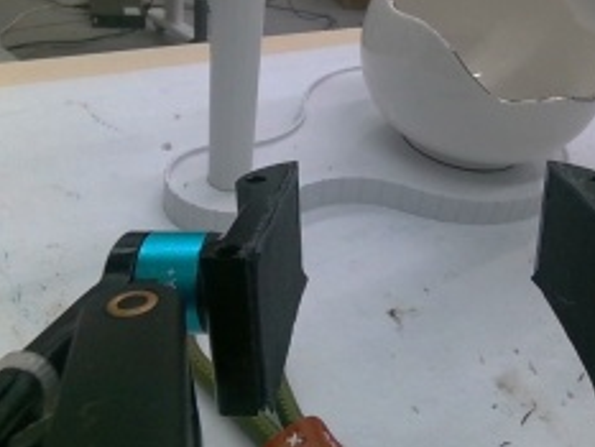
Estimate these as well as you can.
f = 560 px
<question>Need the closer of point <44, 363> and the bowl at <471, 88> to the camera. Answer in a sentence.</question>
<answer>Point <44, 363> and the bowl at <471, 88> differ in depth, and the closer of them is point <44, 363>.</answer>
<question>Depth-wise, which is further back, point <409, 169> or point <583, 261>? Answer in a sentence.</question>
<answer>Between point <583, 261> and point <409, 169>, the one that lies farther from the camera is point <409, 169>.</answer>
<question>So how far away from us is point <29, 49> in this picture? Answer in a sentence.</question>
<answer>The depth of point <29, 49> is 1840 mm.</answer>
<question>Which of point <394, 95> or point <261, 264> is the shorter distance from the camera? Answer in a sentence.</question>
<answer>Depth-wise, of point <394, 95> and point <261, 264>, the nearer is point <261, 264>.</answer>
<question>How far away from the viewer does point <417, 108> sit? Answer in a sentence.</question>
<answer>From where the picture was taken, point <417, 108> is about 267 mm away.</answer>
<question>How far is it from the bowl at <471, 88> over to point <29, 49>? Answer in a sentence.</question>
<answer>The estimated distance from point <29, 49> to the bowl at <471, 88> is 1901 mm.</answer>
